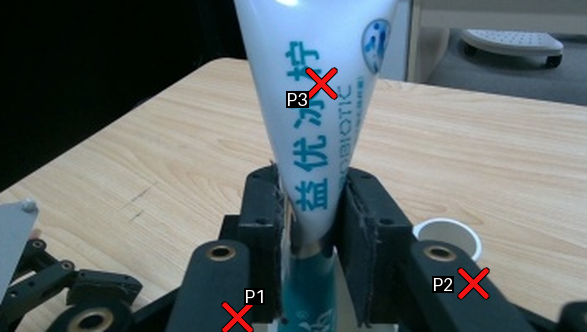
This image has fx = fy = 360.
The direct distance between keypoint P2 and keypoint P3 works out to 46 mm.
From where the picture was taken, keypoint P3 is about 74 mm away.
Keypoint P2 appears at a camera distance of 62 mm.
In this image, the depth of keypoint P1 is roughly 54 mm.
